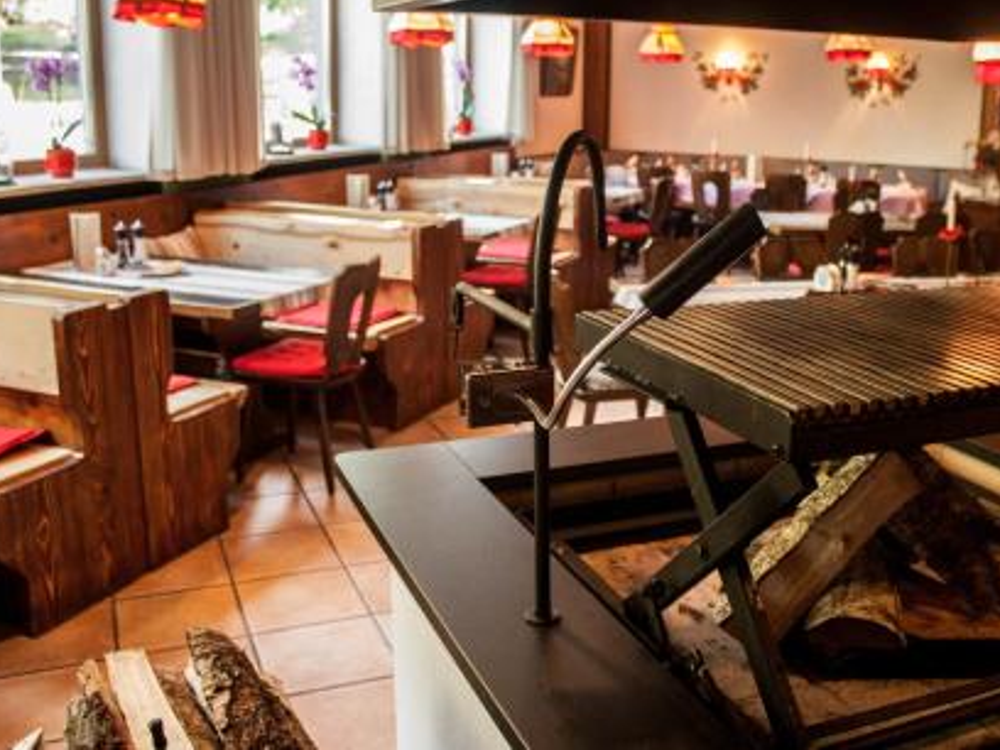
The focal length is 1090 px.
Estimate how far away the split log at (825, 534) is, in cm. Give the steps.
Edge pixels: (902, 455), (759, 607)
Real size: about 28.2 cm
Size in pixels = sqrt((902 - 759)^2 + (607 - 455)^2) = 209 px
Distance from the camera = focal length * real size / size in pixels = 1090 * 28.2 / 209 = 147.1 cm
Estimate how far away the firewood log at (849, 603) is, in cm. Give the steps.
Edge pixels: (873, 544), (872, 654)
Real size: about 15.0 cm
Size in pixels = sqrt((873 - 872)^2 + (654 - 544)^2) = 110 px
Distance from the camera = focal length * real size / size in pixels = 1090 * 15.0 / 110 = 148.6 cm
